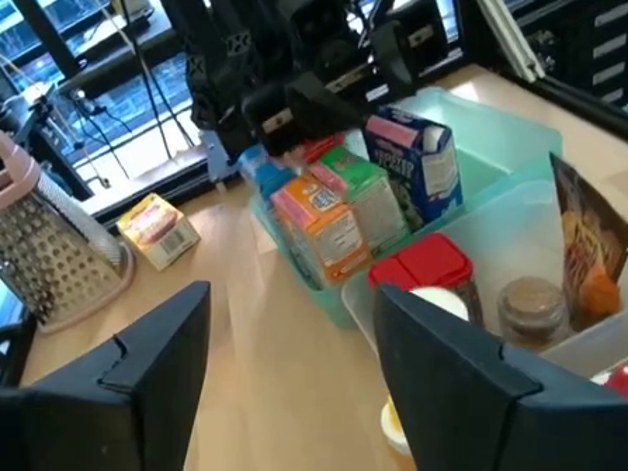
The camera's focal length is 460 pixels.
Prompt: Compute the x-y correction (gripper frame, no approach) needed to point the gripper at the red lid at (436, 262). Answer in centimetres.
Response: It's 12.1 cm to the right and 8.0 cm down.

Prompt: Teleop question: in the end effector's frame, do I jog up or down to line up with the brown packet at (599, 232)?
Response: Shift down.

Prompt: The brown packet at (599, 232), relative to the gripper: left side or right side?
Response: Right, I think.

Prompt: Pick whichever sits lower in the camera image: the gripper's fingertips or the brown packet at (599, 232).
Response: The gripper's fingertips are lower in the camera image.

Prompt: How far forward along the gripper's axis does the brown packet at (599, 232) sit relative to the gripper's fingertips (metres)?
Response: Still 0.144 m.

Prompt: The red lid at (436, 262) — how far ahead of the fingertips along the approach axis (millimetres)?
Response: The red lid at (436, 262) is 194 mm ahead.

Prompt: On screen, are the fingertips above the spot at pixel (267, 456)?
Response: Yes.

